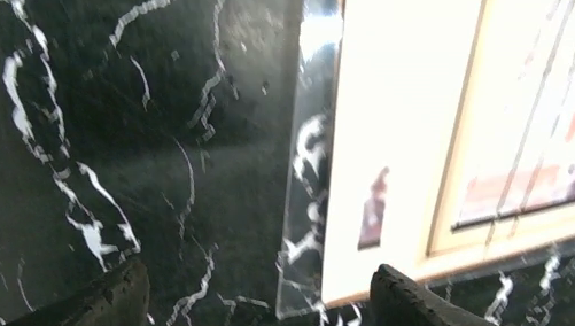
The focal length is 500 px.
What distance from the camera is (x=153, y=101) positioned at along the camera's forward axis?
16.6cm

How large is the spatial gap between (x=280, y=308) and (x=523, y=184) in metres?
0.133

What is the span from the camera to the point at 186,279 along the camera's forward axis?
209mm

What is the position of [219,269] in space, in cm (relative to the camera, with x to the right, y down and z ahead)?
(-3.0, 4.6, 21.2)

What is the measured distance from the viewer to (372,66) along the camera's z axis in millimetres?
185

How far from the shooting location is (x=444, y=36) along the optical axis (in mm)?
189

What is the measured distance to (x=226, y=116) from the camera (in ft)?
0.586

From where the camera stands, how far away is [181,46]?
0.161 metres

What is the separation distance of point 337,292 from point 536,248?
5.11 inches

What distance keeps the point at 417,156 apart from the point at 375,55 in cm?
5.2

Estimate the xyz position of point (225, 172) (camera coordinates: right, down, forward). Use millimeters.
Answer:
(-24, 4, 189)

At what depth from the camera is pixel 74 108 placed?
0.157 metres

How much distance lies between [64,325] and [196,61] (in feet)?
0.328

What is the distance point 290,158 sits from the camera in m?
0.197

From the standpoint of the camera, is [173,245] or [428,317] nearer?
[428,317]

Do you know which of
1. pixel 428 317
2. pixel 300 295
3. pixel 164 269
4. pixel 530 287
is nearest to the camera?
pixel 428 317

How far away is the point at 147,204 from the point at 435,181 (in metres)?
0.125

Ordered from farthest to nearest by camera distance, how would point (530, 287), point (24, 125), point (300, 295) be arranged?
point (530, 287) > point (300, 295) > point (24, 125)

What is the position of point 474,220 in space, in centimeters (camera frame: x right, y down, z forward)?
(9.2, 2.9, 24.7)

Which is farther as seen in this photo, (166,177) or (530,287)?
(530,287)

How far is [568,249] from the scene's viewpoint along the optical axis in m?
0.302

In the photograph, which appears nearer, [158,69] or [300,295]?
[158,69]

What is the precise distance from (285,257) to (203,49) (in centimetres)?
10.2
